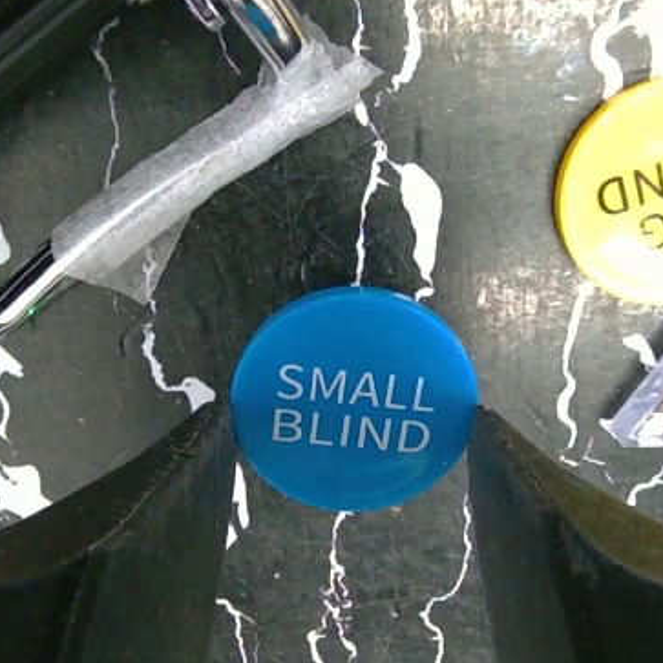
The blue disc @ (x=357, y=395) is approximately 5 centimeters in width.
